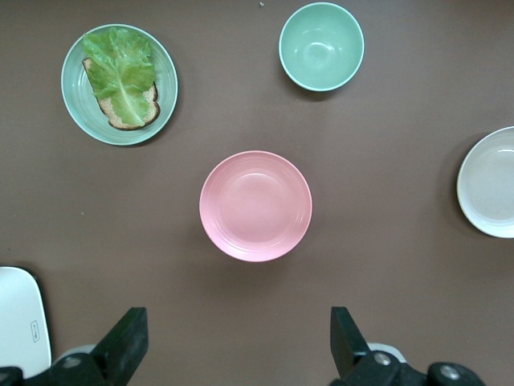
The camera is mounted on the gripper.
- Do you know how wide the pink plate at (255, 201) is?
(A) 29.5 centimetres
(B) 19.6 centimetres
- B
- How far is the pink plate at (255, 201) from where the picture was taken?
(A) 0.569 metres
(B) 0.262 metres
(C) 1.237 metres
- A
